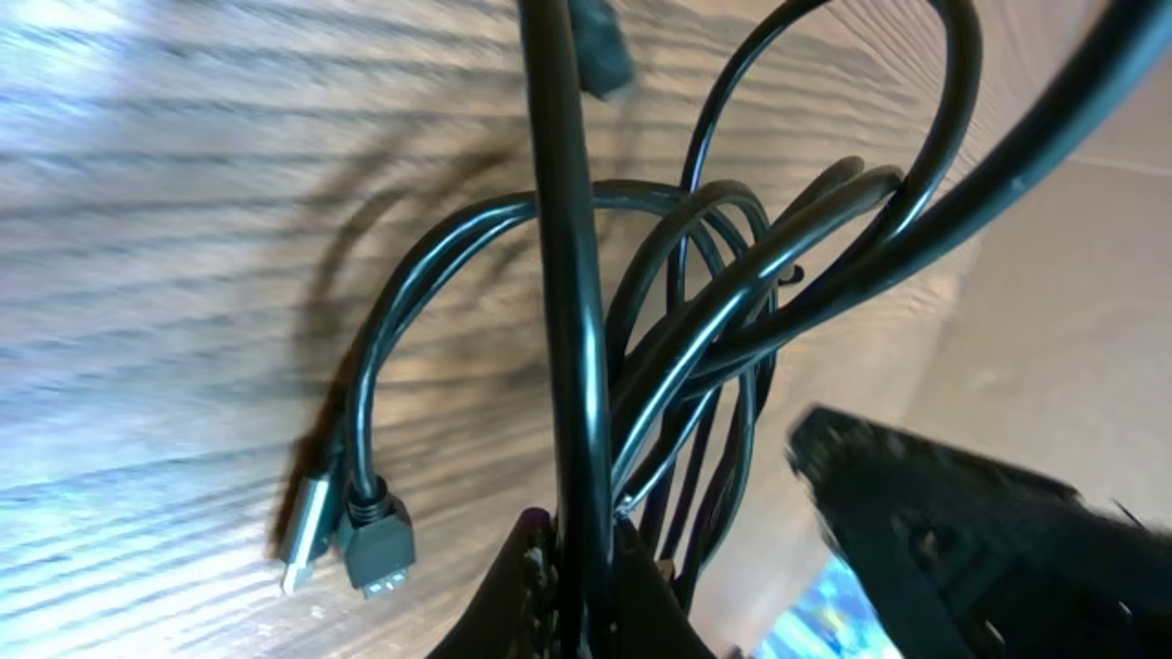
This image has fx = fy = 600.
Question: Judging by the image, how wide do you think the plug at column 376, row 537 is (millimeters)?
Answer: I'd estimate 16 mm.

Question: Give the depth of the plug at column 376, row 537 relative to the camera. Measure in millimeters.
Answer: The plug at column 376, row 537 sits about 139 mm away.

